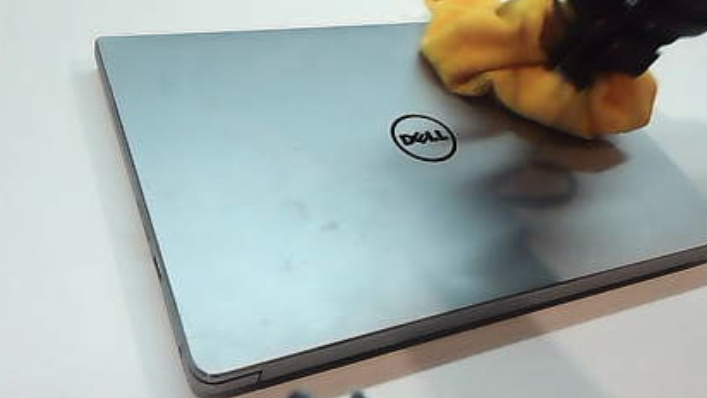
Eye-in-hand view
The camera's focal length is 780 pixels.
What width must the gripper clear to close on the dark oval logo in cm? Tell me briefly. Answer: Maybe 3.9 cm.
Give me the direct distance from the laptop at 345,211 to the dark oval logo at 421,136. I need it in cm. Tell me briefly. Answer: Estimated: 8.1 cm.
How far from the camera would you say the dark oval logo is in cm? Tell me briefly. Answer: I'd say 45.4 cm.
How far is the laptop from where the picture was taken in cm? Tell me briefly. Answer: Estimated at 39.3 cm.
